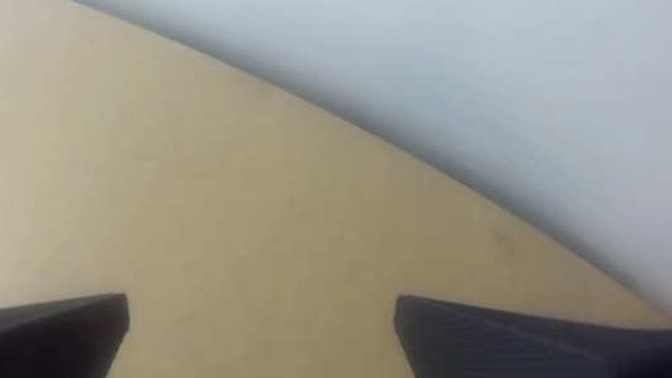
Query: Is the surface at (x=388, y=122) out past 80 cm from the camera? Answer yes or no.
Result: No.
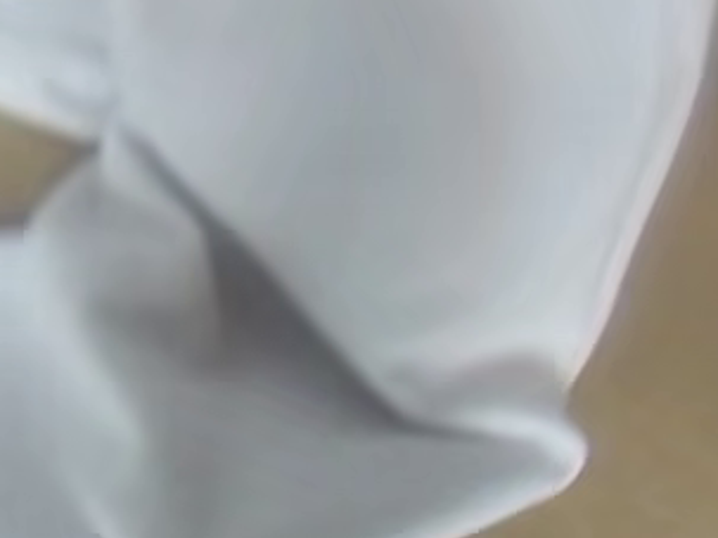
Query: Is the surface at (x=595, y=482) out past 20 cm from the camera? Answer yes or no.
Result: Yes.
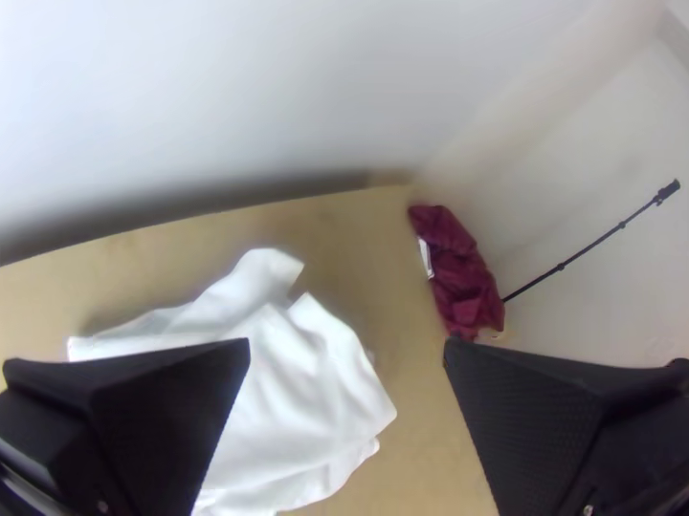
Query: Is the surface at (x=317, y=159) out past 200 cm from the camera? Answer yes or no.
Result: No.
